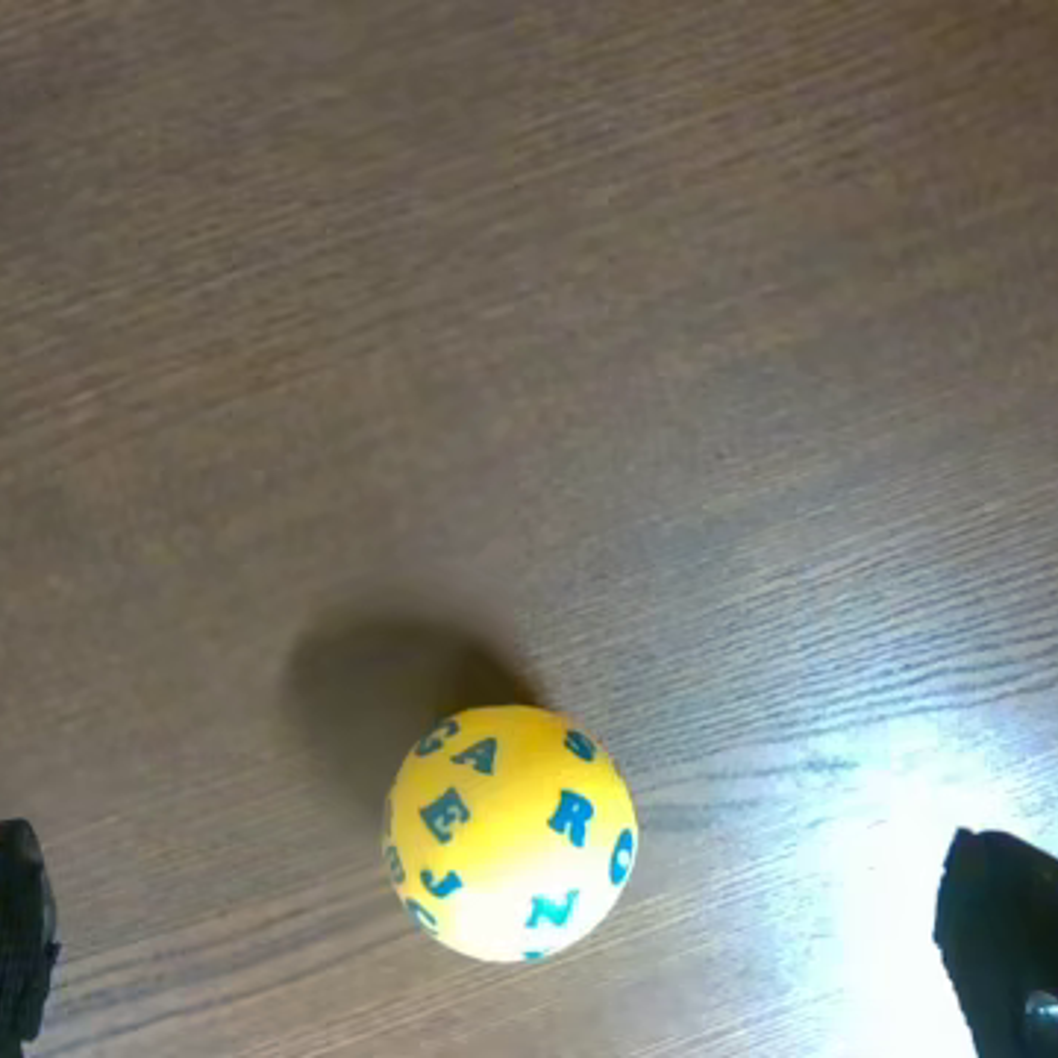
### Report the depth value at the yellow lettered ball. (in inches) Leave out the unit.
8.9

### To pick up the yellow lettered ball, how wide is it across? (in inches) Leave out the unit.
2.5

